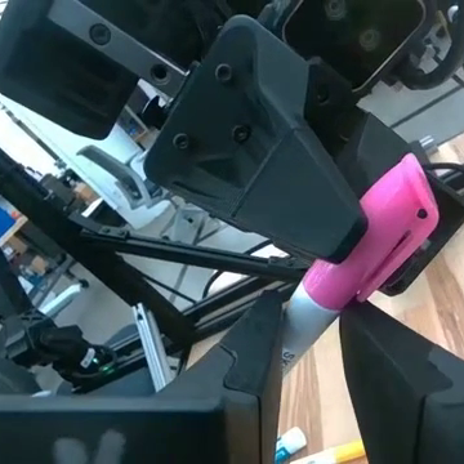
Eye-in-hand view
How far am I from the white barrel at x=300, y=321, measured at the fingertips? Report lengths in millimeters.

9 mm.

